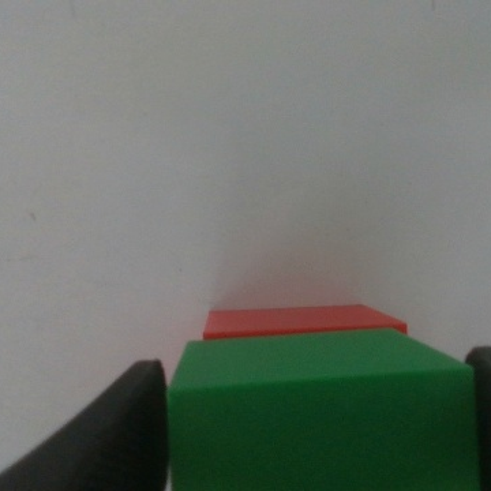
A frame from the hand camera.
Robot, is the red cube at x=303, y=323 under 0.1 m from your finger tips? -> Yep
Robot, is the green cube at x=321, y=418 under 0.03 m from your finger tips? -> Yep
